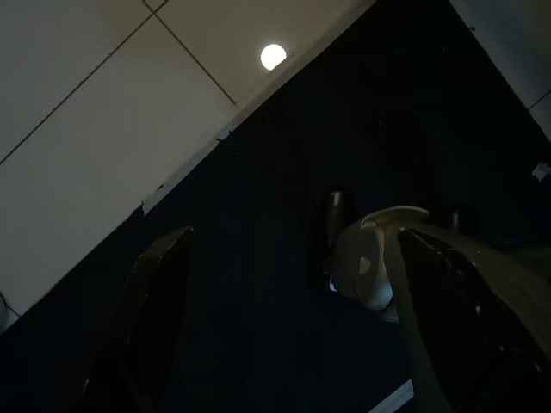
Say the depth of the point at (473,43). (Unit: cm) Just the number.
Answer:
61.9
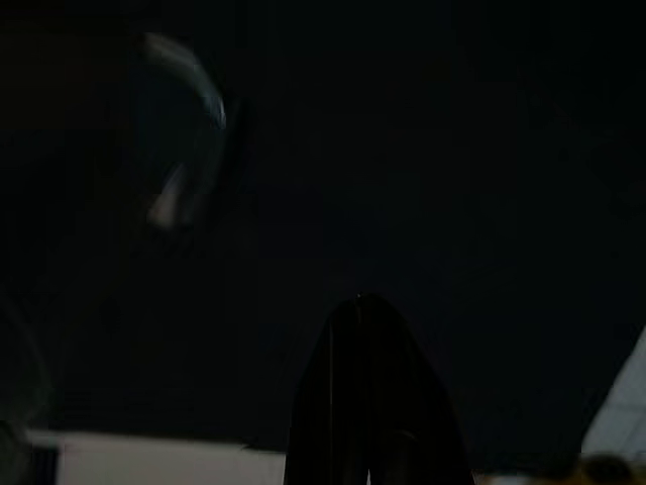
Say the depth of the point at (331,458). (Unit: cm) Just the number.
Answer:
6.5
